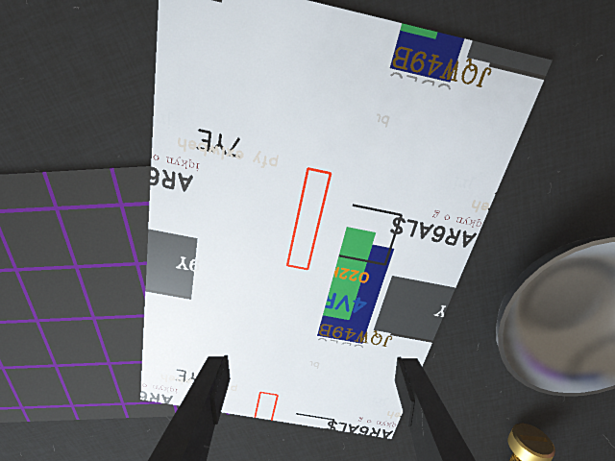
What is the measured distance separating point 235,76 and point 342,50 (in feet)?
0.196

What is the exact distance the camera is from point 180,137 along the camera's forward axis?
0.211 meters

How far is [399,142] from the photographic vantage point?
0.211 meters

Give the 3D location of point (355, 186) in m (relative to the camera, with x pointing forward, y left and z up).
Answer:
(0.221, -0.029, 0.027)

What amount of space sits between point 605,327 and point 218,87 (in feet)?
1.000

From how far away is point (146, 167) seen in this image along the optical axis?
21.8 centimetres

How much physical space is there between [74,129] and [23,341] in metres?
0.171

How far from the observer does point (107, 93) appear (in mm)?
204

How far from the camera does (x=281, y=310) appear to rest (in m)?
0.256

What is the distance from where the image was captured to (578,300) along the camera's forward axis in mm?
249

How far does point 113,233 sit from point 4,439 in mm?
238

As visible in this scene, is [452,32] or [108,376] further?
[108,376]

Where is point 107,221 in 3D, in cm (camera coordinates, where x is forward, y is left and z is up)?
(23.1, 12.9, 0.6)

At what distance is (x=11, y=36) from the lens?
0.635 feet

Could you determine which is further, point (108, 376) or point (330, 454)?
point (330, 454)

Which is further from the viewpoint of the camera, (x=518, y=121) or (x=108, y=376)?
(x=108, y=376)

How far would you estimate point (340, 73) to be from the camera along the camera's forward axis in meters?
0.197
